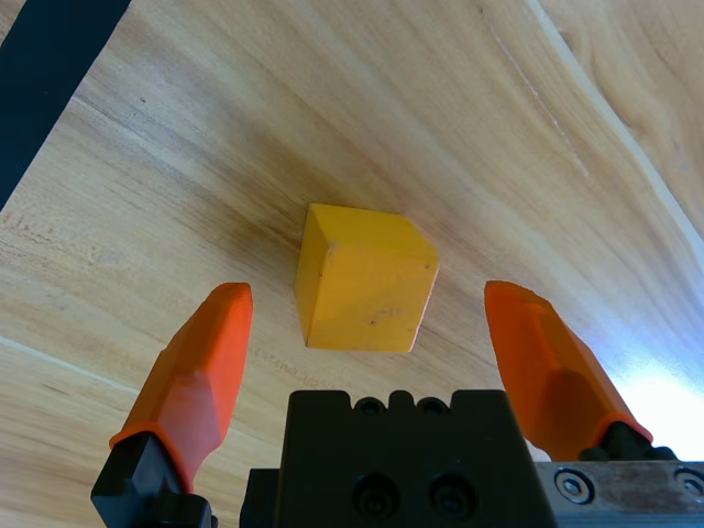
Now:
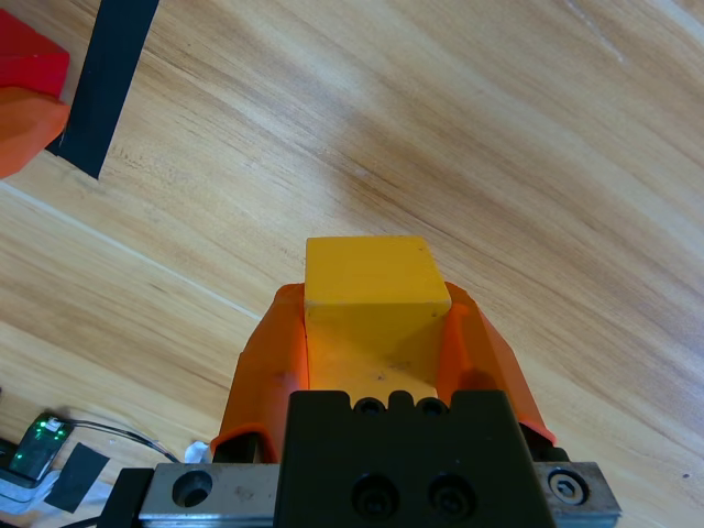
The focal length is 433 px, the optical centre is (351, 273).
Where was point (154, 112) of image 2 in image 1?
[79, 176]
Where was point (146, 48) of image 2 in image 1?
[79, 96]
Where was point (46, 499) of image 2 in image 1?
out of view
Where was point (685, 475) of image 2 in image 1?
hidden
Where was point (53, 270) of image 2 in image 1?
out of view
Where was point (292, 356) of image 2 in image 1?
on the gripper
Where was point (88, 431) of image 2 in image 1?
out of view
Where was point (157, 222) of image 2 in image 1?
[65, 310]
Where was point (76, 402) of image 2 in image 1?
out of view
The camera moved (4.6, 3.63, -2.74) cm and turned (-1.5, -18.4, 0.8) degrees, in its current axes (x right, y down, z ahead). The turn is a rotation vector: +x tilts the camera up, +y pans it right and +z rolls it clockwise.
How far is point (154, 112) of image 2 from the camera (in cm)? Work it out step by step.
In image 1: (79, 176)
Lens distortion: small
Without the rotation = (79, 176) rotated by (1.5, 18.4, -0.8) degrees = (243, 180)
Disparity in x = 243 - 154 = 89 px
Pixels from centre = 243 - 351 = -108 px
Depth = (focal length · move right - pixels from centre · move ahead) / disparity = (433 · 4.6 - (-108) · (-2.74)) / 89 = (1991.8 - 295.92) / 89 = 1695.88 / 89 = 19.1 cm
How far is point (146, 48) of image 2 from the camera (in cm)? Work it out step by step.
In image 1: (79, 96)
Lens distortion: small
Without the rotation = (79, 96) rotated by (1.5, 18.4, -0.8) degrees = (241, 109)
Disparity in x = 241 - 146 = 95 px
Pixels from centre = 241 - 351 = -110 px
Depth = (focal length · move right - pixels from centre · move ahead) / disparity = (433 · 4.6 - (-110) · (-2.74)) / 95 = (1991.8 - 301.4) / 95 = 1690.4 / 95 = 17.8 cm
